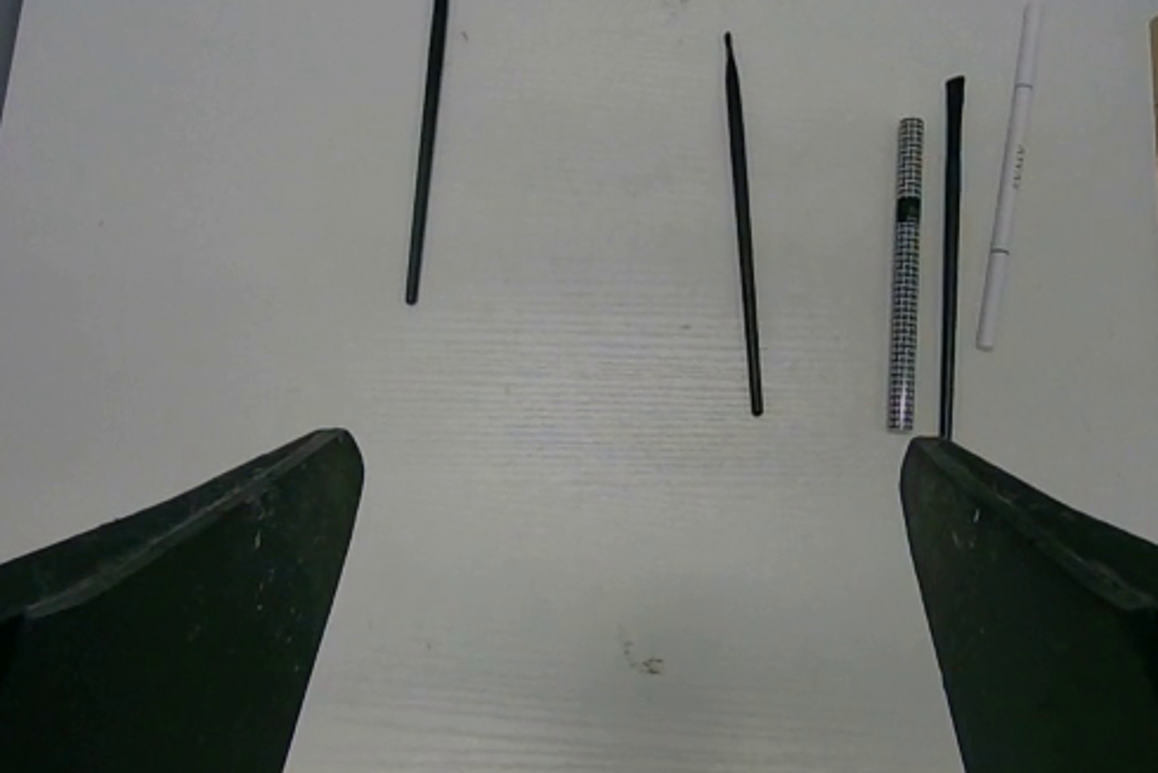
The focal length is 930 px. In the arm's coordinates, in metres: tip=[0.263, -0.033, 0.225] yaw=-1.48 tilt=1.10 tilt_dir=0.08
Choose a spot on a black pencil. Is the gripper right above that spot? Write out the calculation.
Black pencil: at (426, 119)
Spot straight below the gripper: (640, 508)
Gap right in the image ~ -0.090 m
Gap up in the image ~ 0.158 m
Image right, in the arm's axes = (cos(yaw), sin(yaw)) = (cos(-1.48), sin(-1.48)) = (0.091, -0.996)
Image up, in the arm's axes = (-sin(yaw), cos(yaw)) = (0.996, 0.091)
Move = gap right * image right + gap up * image up = -0.090 * (0.091, -0.996) + 0.158 * (0.996, 0.091) = (0.149, 0.104) m
New position = tip + move = (0.263, -0.033) + (0.149, 0.104) = (0.412, 0.071) m
Distance to move = sqrt(0.149**2 + 0.104**2) = 0.182 m
Lined up (within 0.02 m)? 0.182 >= 0.02, so no
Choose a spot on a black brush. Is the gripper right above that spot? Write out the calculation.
Black brush: at (743, 225)
Spot straight below the gripper: (640, 508)
Gap right in the image ~ 0.040 m
Gap up in the image ~ 0.112 m
Image right, in the arm's axes = (cos(yaw), sin(yaw)) = (cos(-1.48), sin(-1.48)) = (0.091, -0.996)
Image up, in the arm's axes = (-sin(yaw), cos(yaw)) = (0.996, 0.091)
Move = gap right * image right + gap up * image up = 0.040 * (0.091, -0.996) + 0.112 * (0.996, 0.091) = (0.115, -0.030) m
New position = tip + move = (0.263, -0.033) + (0.115, -0.030) = (0.378, -0.063) m
Distance to move = sqrt(0.115**2 + (-0.030)**2) = 0.119 m
Lined up (within 0.02 m)? 0.119 >= 0.02, so no
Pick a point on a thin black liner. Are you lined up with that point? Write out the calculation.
Thin black liner: at (951, 249)
Spot straight below the gripper: (640, 508)
Gap right in the image ~ 0.124 m
Gap up in the image ~ 0.102 m
Image right, in the arm's axes = (cos(yaw), sin(yaw)) = (cos(-1.48), sin(-1.48)) = (0.091, -0.996)
Image up, in the arm's axes = (-sin(yaw), cos(yaw)) = (0.996, 0.091)
Move = gap right * image right + gap up * image up = 0.124 * (0.091, -0.996) + 0.102 * (0.996, 0.091) = (0.113, -0.114) m
New position = tip + move = (0.263, -0.033) + (0.113, -0.114) = (0.376, -0.147) m
Distance to move = sqrt(0.113**2 + (-0.114)**2) = 0.161 m
Lined up (within 0.02 m)? 0.161 >= 0.02, so no
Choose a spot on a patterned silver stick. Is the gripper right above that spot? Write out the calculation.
Patterned silver stick: at (908, 270)
Spot straight below the gripper: (640, 508)
Gap right in the image ~ 0.106 m
Gap up in the image ~ 0.093 m
Image right, in the arm's axes = (cos(yaw), sin(yaw)) = (cos(-1.48), sin(-1.48)) = (0.091, -0.996)
Image up, in the arm's axes = (-sin(yaw), cos(yaw)) = (0.996, 0.091)
Move = gap right * image right + gap up * image up = 0.106 * (0.091, -0.996) + 0.093 * (0.996, 0.091) = (0.102, -0.097) m
New position = tip + move = (0.263, -0.033) + (0.102, -0.097) = (0.365, -0.130) m
Distance to move = sqrt(0.102**2 + (-0.097)**2) = 0.141 m
Lined up (within 0.02 m)? 0.141 >= 0.02, so no
